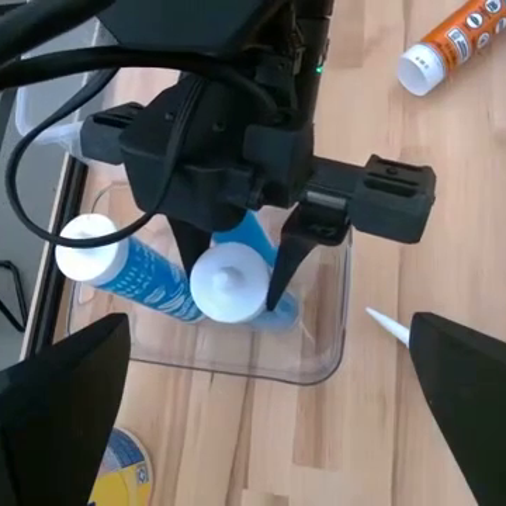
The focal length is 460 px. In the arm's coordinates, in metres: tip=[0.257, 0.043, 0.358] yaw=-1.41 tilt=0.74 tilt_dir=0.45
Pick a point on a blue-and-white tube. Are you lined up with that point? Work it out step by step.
Blue-and-white tube: at (121, 267)
Spot straight below the gripper: (342, 402)
Gap right in the picture: about -0.133 m
Gap up in the picture: about 0.082 m
Picture right, in the arm's axes = (cos(yaw), sin(yaw)) = (cos(-1.41), sin(-1.41)) = (0.160, -0.987)
Picture up, in the arm's axes = (-sin(yaw), cos(yaw)) = (0.987, 0.160)
Move = gap right * picture right + gap up * picture up = -0.133 * (0.160, -0.987) + 0.082 * (0.987, 0.160) = (0.060, 0.144) m
Target = tip + move = (0.257, 0.043) + (0.060, 0.144) = (0.317, 0.187) m
Distance to move = sqrt(0.060^2 + 0.144^2) = 0.156 m
Lined up (within 0.02 m)? 0.156 >= 0.02, so no
